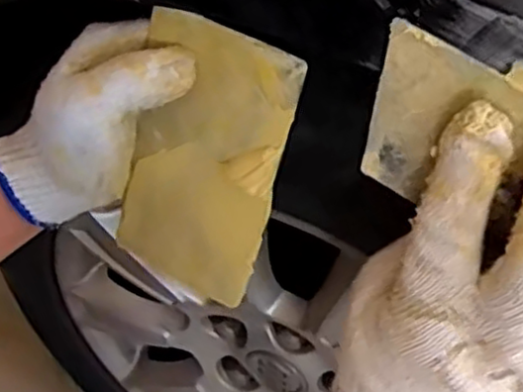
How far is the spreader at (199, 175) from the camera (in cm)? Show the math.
Endpoints: (231, 30), (168, 280)
Real size ~ 13.6 cm
Size in pixels = sqrt((231 - 168)**2 + (280 - 30)**2) = 258 px
Focal length ~ 710 px
Distance = focal length * real size / size in pixels = 710 * 13.6 / 258 = 37.4 cm
